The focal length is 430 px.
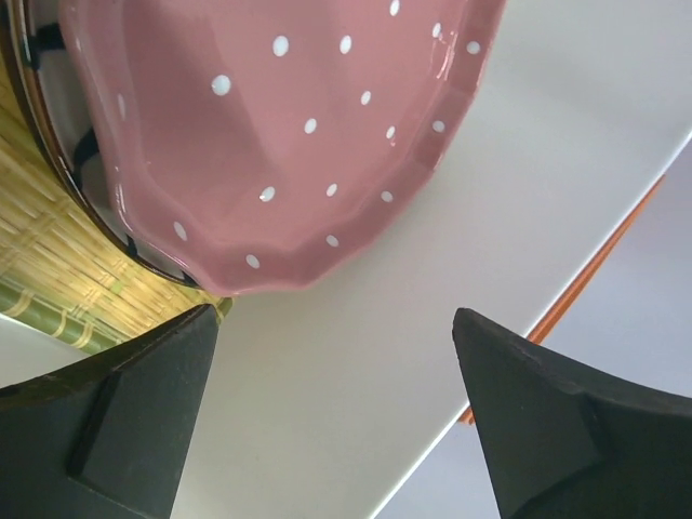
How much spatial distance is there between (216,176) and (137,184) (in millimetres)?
29

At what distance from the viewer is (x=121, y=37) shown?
3.91 inches

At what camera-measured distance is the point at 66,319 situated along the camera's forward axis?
0.156m

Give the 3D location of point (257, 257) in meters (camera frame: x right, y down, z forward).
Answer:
(-0.034, -0.002, 0.180)

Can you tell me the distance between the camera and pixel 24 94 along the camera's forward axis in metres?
0.096

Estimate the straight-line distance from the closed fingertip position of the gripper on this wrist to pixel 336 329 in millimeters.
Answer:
85

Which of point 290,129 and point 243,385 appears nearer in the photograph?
point 290,129

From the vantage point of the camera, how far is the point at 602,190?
0.788ft

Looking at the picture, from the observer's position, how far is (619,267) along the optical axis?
0.584 metres

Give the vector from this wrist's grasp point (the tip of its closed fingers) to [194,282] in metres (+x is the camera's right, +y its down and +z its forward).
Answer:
(-0.053, -0.011, 0.012)

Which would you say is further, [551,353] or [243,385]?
[243,385]

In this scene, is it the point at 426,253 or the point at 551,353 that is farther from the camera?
the point at 426,253

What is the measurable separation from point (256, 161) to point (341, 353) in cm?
11.6

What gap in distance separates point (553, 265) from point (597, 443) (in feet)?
0.598

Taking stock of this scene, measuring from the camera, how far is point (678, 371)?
67.0cm

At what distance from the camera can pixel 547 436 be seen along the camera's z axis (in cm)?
8.3

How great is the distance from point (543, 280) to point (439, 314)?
0.194 ft

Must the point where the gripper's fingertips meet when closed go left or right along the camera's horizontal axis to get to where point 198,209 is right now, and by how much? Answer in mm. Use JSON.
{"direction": "left", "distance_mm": 46}

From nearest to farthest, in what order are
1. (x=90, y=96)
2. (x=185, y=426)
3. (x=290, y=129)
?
(x=90, y=96) → (x=185, y=426) → (x=290, y=129)

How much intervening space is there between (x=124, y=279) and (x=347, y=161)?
0.358 ft

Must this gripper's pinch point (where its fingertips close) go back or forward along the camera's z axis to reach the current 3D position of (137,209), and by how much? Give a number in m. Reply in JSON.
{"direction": "back", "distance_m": 0.026}

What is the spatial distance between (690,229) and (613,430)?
20.28 inches

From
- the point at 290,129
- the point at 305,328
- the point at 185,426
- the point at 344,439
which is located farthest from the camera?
the point at 305,328

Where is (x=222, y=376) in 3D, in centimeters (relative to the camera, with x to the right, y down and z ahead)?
(-6.2, 6.1, 22.7)

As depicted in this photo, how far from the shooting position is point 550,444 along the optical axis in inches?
3.22

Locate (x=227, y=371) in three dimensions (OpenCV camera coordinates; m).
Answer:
(-0.059, 0.058, 0.228)

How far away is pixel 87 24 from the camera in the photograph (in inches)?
3.55
